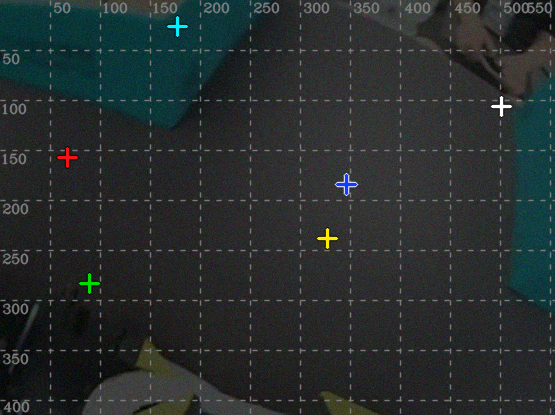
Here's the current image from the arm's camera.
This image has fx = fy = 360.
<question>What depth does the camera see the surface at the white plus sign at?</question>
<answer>0.480 meters.</answer>
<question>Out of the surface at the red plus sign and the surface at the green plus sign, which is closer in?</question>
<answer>The surface at the green plus sign.</answer>
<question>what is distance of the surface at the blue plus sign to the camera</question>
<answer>0.359 meters.</answer>
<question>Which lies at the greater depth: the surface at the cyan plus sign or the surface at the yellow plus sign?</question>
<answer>The surface at the yellow plus sign.</answer>
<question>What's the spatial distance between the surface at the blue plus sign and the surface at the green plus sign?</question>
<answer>0.262 meters.</answer>
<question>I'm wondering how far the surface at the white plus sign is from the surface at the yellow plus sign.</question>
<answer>0.399 meters.</answer>
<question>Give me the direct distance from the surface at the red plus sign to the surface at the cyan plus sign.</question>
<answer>0.177 meters.</answer>
